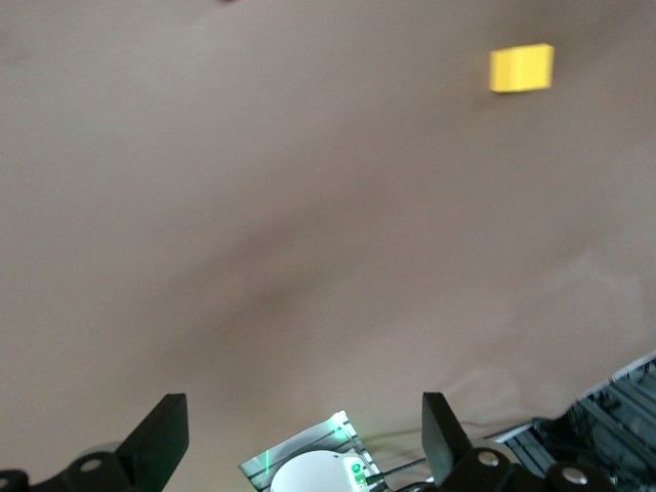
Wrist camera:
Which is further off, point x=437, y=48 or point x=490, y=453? Point x=437, y=48 is deeper.
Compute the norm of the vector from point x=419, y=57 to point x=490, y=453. Around 50.0 cm, point to point.
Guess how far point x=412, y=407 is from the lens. About 69.7 cm from the camera.
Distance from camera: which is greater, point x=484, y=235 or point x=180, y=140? I think point x=484, y=235.
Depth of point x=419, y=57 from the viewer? Roughly 50.0 cm.
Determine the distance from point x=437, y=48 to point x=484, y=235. Close to 27.7 cm.
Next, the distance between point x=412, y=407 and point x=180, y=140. About 56.6 cm apart.
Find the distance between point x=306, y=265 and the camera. About 55.9 cm from the camera.
